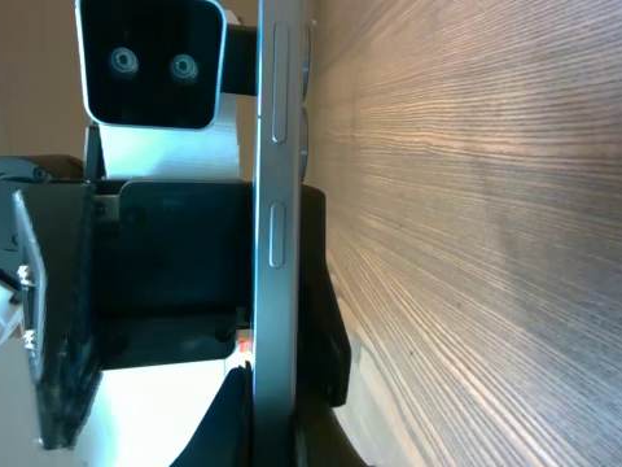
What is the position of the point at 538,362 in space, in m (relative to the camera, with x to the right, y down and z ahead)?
(0.111, 0.063, 0.216)

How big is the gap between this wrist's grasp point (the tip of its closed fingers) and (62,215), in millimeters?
74

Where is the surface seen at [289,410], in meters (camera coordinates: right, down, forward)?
(-0.004, 0.031, 0.074)

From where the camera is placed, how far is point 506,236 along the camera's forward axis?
237 millimetres

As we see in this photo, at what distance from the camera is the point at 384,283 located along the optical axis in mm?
420

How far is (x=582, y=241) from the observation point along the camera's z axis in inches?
7.40

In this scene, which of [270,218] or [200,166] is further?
[200,166]

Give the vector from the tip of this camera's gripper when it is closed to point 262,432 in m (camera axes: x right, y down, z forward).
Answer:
(0.000, 0.000, -0.021)

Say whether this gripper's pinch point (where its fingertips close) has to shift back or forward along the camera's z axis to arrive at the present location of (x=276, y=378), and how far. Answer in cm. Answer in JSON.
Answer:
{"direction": "back", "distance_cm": 2.1}

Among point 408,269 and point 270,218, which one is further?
point 408,269

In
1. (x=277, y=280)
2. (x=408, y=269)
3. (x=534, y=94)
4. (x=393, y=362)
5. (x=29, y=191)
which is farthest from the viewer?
(x=393, y=362)

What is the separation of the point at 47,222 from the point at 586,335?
0.21m

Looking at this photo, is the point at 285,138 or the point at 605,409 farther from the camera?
the point at 605,409

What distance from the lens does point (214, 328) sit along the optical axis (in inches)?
5.98

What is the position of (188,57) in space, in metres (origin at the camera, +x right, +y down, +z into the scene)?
(-0.040, -0.057, 0.132)

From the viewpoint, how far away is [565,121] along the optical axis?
19.4 centimetres

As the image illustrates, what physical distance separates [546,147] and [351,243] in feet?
1.08

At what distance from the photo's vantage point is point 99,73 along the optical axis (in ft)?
0.41

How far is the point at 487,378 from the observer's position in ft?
0.84

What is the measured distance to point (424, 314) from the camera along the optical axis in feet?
1.10

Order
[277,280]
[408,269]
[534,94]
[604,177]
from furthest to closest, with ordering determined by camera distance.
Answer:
[408,269] → [534,94] → [604,177] → [277,280]

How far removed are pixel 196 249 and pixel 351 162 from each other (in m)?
0.39

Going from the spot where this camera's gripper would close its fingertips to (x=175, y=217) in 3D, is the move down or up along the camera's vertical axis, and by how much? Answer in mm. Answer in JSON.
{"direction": "up", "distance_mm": 40}

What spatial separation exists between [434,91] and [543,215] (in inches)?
5.41

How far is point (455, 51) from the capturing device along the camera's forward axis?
0.28 meters

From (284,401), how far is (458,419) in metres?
0.26
